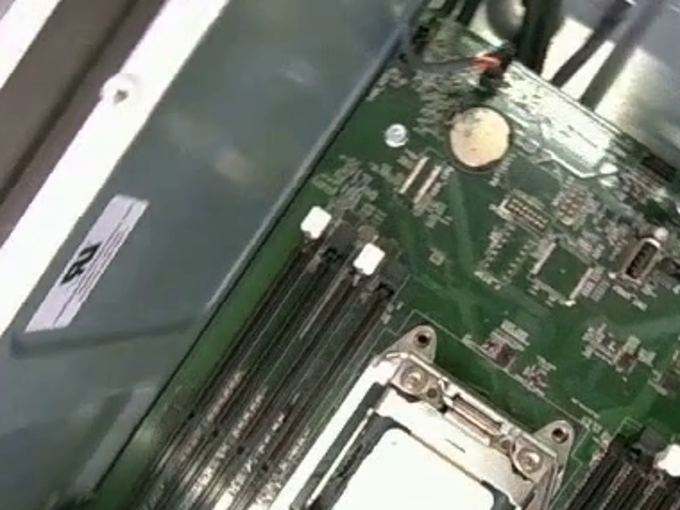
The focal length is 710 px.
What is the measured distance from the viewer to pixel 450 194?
240mm

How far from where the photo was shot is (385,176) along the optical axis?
24.3 centimetres

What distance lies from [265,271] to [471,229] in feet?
0.234

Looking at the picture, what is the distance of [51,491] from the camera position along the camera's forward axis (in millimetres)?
213

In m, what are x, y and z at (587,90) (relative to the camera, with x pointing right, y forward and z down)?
(0.089, 0.252, -0.059)

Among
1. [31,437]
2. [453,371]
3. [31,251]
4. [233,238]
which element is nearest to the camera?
[31,251]

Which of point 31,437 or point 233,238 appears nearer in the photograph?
point 31,437

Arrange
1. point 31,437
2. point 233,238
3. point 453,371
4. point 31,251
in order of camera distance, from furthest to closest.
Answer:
point 453,371, point 233,238, point 31,437, point 31,251

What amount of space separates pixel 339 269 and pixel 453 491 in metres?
0.082

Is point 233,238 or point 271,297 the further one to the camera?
point 271,297

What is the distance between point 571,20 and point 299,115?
0.394 ft

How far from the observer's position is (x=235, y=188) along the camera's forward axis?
0.621 ft

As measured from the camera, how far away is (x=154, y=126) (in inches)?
3.88

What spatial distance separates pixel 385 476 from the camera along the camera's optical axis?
0.752 ft

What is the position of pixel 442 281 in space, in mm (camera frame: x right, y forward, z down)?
(35, 239, 9)

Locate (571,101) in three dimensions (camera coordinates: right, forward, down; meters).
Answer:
(0.078, 0.238, -0.052)

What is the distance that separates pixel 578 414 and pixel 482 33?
140 millimetres

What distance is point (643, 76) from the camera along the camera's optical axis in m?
0.250

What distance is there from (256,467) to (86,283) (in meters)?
0.120

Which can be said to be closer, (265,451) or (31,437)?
(31,437)

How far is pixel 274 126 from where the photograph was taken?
0.187 meters

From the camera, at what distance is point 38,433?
0.559 ft

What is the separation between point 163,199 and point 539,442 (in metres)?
0.147
